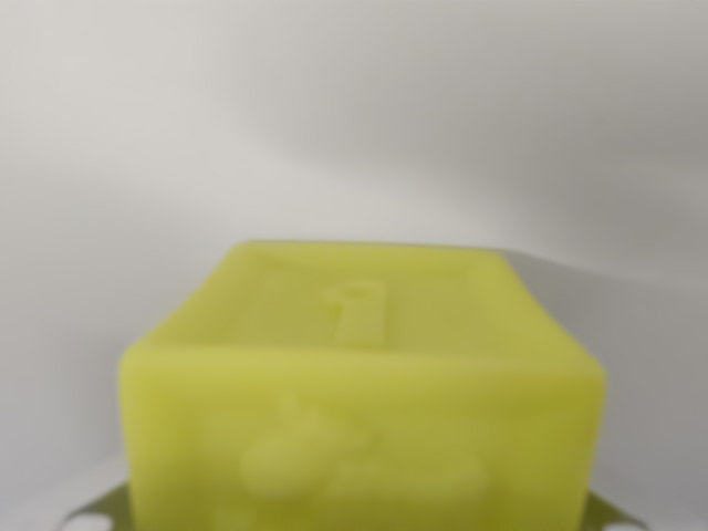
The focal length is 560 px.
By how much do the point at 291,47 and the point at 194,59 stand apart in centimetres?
1.8

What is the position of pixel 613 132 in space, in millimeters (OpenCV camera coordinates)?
(47, -25, 105)

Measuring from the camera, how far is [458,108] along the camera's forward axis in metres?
0.10

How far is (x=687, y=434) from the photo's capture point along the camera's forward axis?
0.402ft

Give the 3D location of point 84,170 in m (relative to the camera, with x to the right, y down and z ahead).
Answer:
(-0.053, -0.018, 0.108)

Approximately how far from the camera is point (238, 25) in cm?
10.1

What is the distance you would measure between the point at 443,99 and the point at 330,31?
0.02 m

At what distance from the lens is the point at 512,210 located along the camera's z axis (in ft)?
0.36

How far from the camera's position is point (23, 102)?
0.343ft

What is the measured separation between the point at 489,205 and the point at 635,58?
0.118ft

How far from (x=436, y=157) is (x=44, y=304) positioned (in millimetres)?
85

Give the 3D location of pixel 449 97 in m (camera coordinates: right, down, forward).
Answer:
(0.016, -0.031, 0.104)

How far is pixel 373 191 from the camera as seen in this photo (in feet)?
0.36

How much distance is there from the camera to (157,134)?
106 millimetres

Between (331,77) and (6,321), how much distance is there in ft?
0.27

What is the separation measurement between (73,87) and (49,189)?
20 mm

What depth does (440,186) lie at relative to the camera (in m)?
0.11

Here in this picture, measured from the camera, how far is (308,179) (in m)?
0.11
